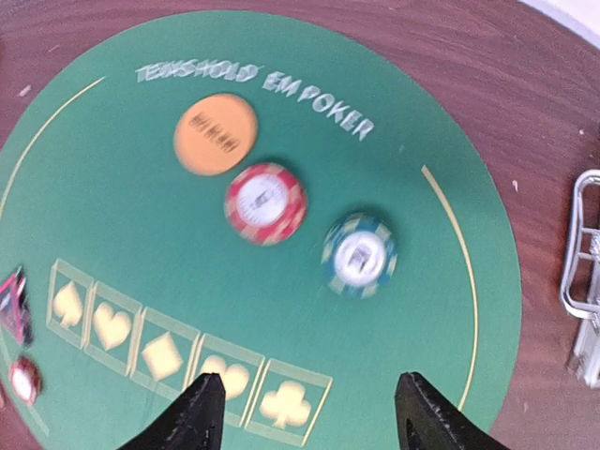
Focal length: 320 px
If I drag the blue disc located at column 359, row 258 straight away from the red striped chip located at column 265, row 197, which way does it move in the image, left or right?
right
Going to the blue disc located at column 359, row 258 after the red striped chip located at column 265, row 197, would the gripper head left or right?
right
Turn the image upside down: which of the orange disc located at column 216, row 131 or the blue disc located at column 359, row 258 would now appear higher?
the blue disc
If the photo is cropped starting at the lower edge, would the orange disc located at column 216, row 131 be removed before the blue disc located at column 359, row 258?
no
